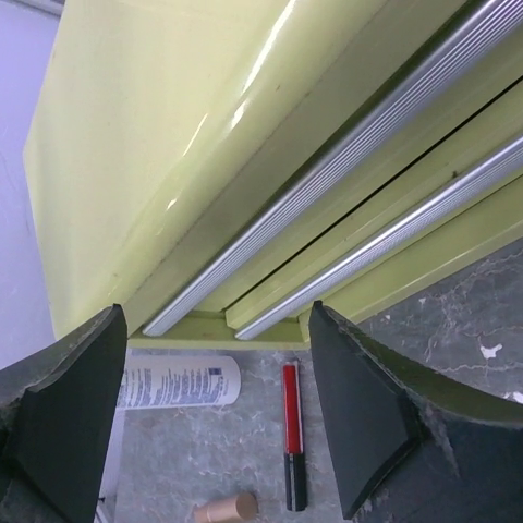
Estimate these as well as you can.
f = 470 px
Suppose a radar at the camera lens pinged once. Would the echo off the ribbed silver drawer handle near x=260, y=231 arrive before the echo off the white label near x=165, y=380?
yes

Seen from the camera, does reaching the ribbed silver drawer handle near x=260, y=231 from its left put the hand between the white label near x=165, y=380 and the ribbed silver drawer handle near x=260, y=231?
yes

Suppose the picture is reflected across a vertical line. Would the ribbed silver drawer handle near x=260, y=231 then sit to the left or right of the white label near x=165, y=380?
left

